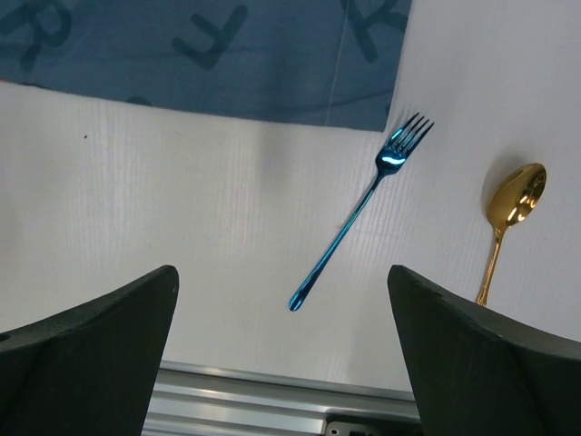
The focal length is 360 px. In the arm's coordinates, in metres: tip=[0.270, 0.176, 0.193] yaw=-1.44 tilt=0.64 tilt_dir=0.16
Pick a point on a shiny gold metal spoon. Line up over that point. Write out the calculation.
Shiny gold metal spoon: at (517, 195)
Going straight down, the gripper lands at: (288, 198)
Offset right in the image ≈ 0.192 m
Offset up in the image ≈ 0.010 m
Image right, in the arm's axes = (cos(yaw), sin(yaw)) = (cos(-1.44), sin(-1.44)) = (0.130, -0.991)
Image up, in the arm's axes = (-sin(yaw), cos(yaw)) = (0.991, 0.130)
Move = offset right × image right + offset up × image up = 0.192 × (0.130, -0.991) + 0.010 × (0.991, 0.130) = (0.035, -0.189) m
Goal = tip + move = (0.270, 0.176) + (0.035, -0.189) = (0.305, -0.013) m
Length of the move = √(0.035² + (-0.189)²) = 0.192 m
Lined up before moving (within 0.02 m)? 0.192 ≥ 0.02, so no
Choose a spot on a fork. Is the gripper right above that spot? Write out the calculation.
Fork: at (402, 143)
Going straight down, the gripper lands at: (288, 198)
Offset right in the image ≈ 0.098 m
Offset up in the image ≈ 0.051 m
Image right, in the arm's axes = (cos(yaw), sin(yaw)) = (cos(-1.44), sin(-1.44)) = (0.130, -0.991)
Image up, in the arm's axes = (-sin(yaw), cos(yaw)) = (0.991, 0.130)
Move = offset right × image right + offset up × image up = 0.098 × (0.130, -0.991) + 0.051 × (0.991, 0.130) = (0.063, -0.090) m
Goal = tip + move = (0.270, 0.176) + (0.063, -0.090) = (0.333, 0.086) m
Length of the move = √(0.063² + (-0.090)²) = 0.110 m
Lined up (within 0.02 m)? 0.110 ≥ 0.02, so no
